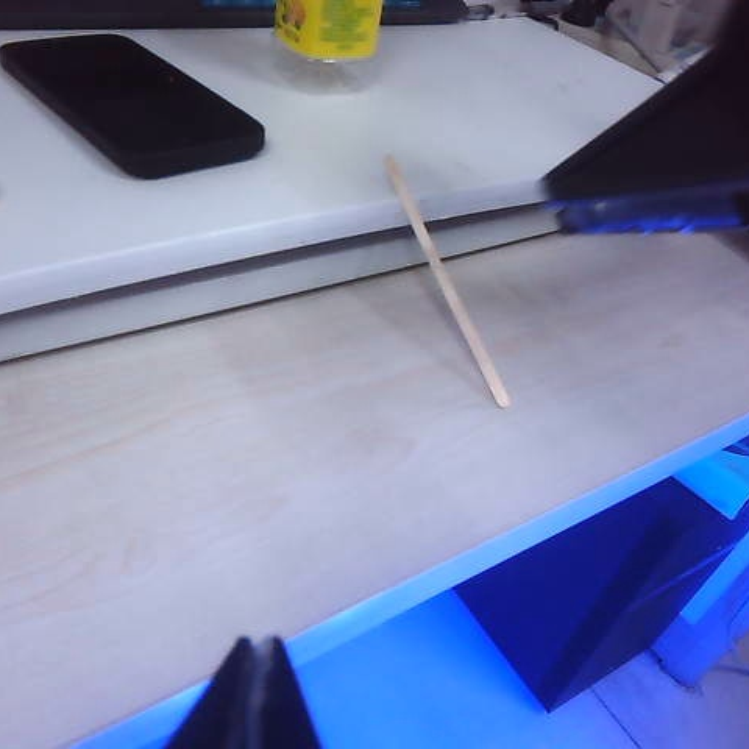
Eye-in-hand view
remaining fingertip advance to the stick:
0.244m.
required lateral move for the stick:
Right.
